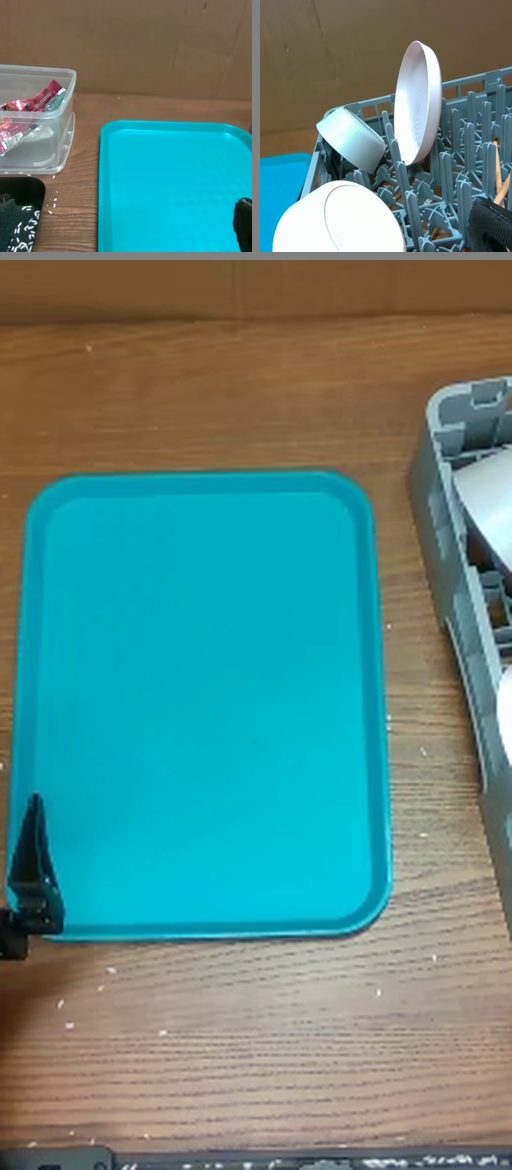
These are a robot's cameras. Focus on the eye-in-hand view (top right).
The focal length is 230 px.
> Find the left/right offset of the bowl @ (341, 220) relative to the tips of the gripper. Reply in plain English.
I'd say 1.5 cm to the left.
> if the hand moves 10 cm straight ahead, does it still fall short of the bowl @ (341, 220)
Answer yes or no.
no
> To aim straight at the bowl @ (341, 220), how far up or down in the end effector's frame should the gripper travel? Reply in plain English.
Offset is 7.4 cm down.
